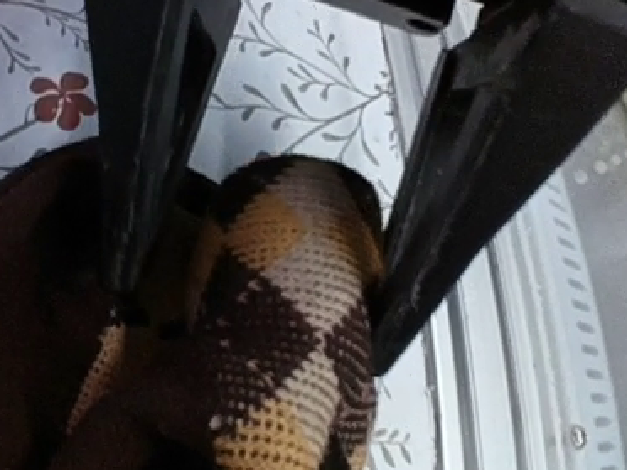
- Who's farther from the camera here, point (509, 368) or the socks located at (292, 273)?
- point (509, 368)
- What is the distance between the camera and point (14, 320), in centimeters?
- 9.3 centimeters
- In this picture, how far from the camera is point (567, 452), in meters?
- 0.201 meters
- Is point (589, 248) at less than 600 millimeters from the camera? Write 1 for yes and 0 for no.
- 1
